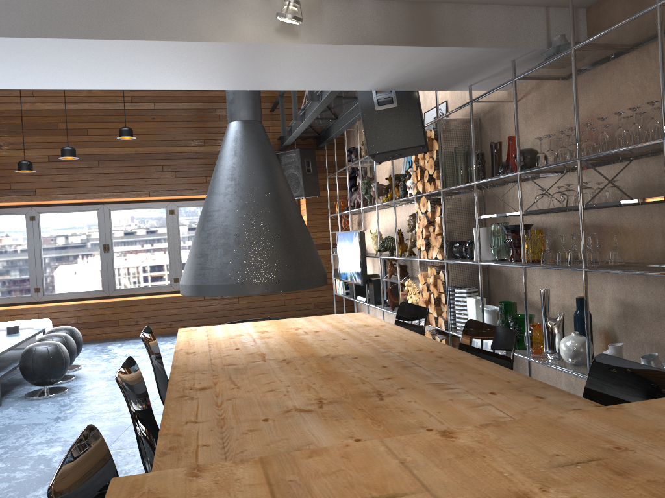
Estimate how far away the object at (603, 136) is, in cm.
293.0
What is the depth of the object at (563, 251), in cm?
332.6
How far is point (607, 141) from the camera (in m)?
3.079
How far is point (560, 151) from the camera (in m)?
3.471
